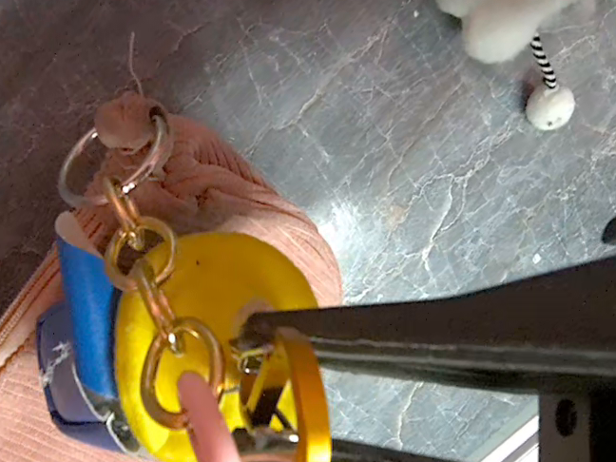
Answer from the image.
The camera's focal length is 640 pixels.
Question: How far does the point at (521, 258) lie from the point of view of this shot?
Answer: 37.3 cm.

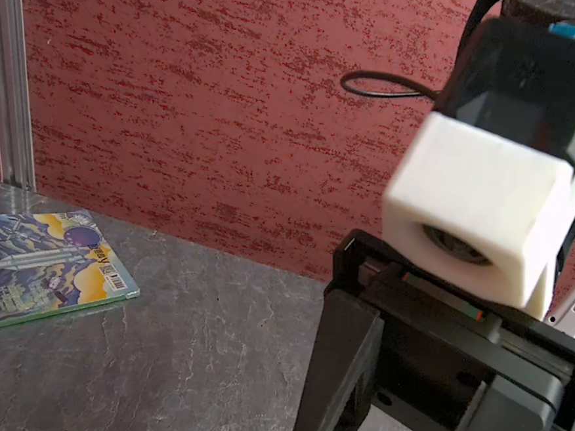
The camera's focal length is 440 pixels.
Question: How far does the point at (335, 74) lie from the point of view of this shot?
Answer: 67.8 cm.

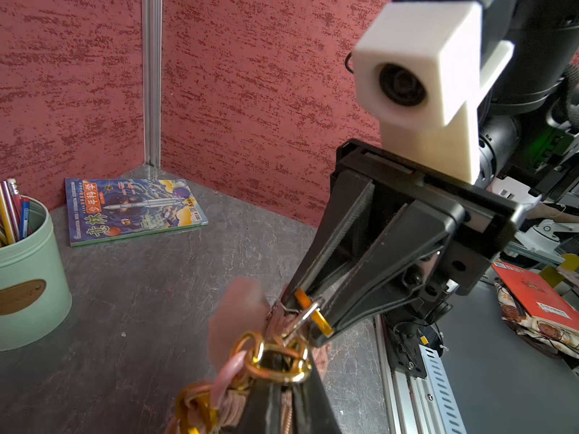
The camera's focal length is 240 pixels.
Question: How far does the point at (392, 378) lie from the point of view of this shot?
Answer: 44.6 cm.

